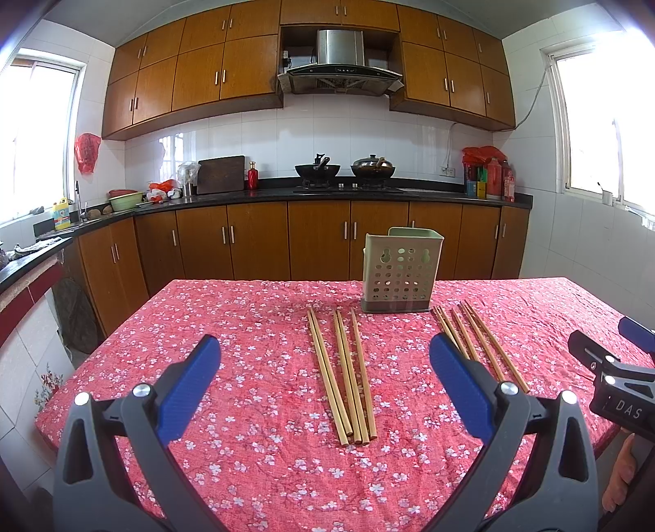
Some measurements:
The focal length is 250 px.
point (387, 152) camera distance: 1.93 meters.
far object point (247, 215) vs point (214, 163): Point (214, 163).
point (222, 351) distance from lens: 0.33 meters.
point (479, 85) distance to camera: 1.39 meters.
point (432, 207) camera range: 1.53 meters.
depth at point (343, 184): 1.74 meters.
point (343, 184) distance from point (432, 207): 0.65 meters.
